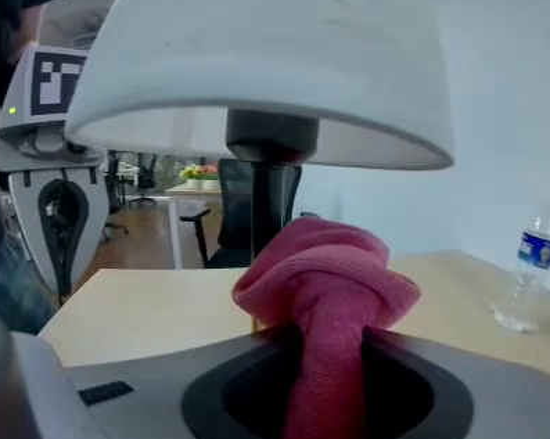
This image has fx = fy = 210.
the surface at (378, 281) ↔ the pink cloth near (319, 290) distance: 1.2 inches.
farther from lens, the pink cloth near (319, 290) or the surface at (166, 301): The surface at (166, 301).
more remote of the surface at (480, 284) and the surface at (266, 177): The surface at (480, 284).
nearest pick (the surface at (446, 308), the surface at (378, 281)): The surface at (378, 281).
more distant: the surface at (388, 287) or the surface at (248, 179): The surface at (248, 179).
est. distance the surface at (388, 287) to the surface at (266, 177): 3.3 inches.
